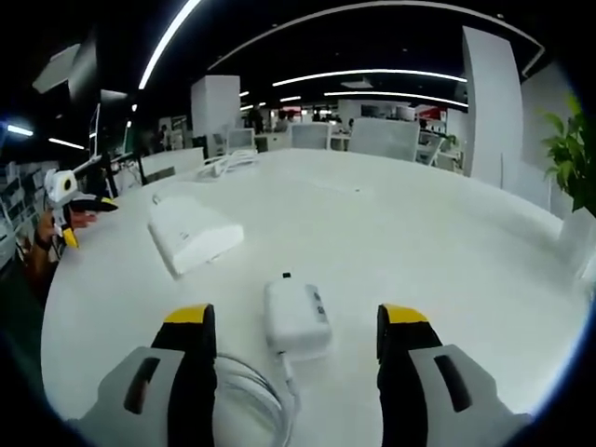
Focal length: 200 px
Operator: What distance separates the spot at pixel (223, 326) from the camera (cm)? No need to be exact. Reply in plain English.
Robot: The spot at pixel (223, 326) is at a depth of 13 cm.
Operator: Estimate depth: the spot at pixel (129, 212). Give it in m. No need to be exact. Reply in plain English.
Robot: The range from the camera to the spot at pixel (129, 212) is 0.36 m.
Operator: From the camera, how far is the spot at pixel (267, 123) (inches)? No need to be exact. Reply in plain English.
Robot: The spot at pixel (267, 123) has a depth from the camera of 180 in.
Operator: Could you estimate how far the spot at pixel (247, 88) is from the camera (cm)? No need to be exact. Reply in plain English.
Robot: The camera sees the spot at pixel (247, 88) at a depth of 437 cm.
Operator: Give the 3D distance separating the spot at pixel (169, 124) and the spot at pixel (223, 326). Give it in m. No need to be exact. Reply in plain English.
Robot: Straight-line distance, the spot at pixel (169, 124) to the spot at pixel (223, 326): 5.29 m.
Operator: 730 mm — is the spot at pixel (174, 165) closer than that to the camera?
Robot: No.
